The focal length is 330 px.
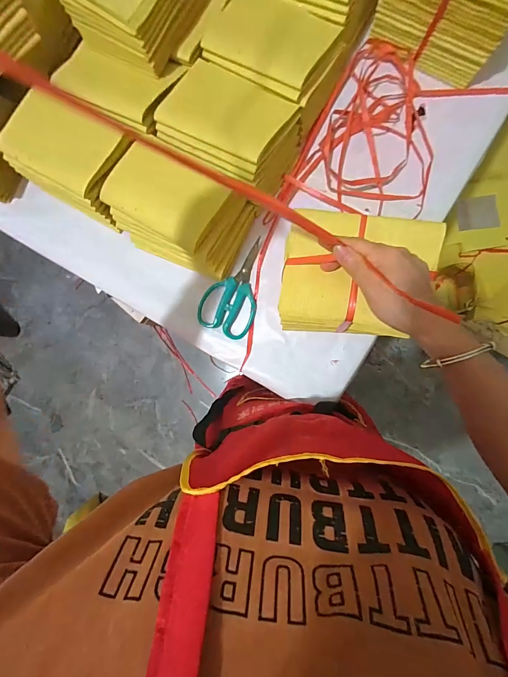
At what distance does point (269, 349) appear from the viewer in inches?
19.54

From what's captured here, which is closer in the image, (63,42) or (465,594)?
(465,594)

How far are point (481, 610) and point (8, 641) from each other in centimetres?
22.8

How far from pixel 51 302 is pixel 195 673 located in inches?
67.06

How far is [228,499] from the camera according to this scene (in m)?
0.210

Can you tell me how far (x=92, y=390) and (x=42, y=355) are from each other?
11.89 inches

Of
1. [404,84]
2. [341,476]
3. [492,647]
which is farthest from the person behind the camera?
[404,84]

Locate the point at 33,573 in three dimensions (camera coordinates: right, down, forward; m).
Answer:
(-0.114, 0.122, 0.170)

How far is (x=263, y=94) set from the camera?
426 mm

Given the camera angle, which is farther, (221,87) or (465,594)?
(221,87)

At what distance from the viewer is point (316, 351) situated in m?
0.489

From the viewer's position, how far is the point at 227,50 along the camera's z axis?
1.436 ft

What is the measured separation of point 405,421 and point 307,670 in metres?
1.309

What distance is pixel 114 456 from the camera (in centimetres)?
145.6

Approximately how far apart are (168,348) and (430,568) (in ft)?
4.363

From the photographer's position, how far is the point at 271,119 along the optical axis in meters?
0.420

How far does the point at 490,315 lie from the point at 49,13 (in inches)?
50.62

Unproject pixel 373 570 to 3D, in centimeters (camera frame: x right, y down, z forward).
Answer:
(6.3, 12.3, 17.4)

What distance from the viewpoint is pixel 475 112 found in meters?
0.458

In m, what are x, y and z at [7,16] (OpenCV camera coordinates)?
(-0.294, -0.384, 0.391)

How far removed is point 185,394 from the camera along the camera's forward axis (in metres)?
1.409

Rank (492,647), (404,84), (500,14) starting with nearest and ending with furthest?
(492,647)
(500,14)
(404,84)

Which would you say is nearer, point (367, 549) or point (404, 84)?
point (367, 549)
